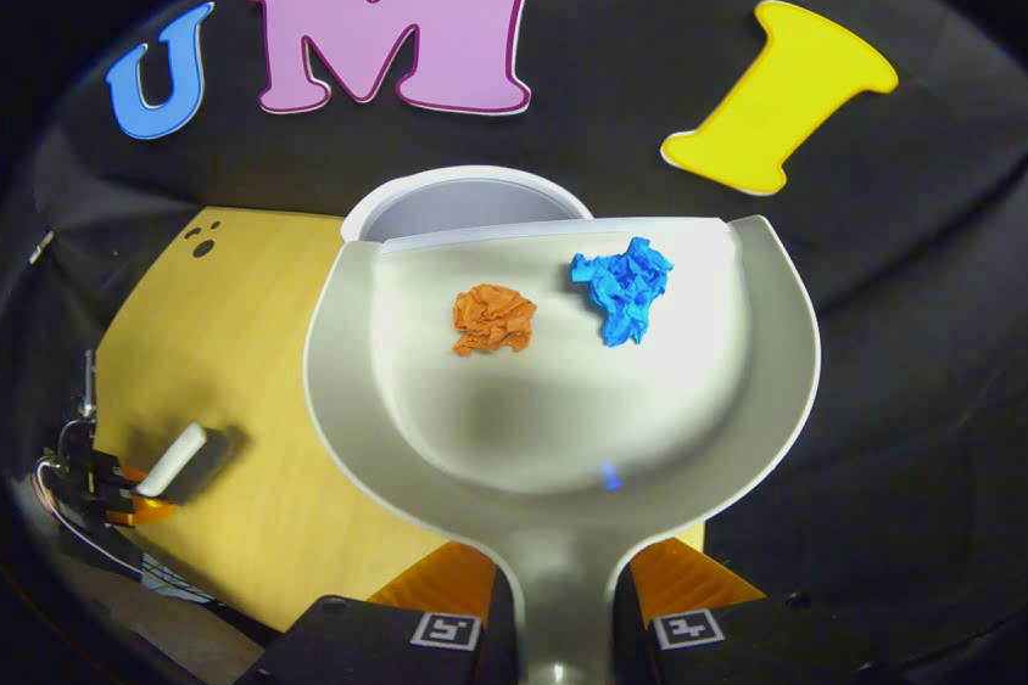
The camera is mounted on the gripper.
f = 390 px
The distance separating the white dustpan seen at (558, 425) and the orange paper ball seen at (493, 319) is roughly 6.1 centimetres.
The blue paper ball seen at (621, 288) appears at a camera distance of 16.9 centimetres.
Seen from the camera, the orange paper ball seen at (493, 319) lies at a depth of 17.5 centimetres.
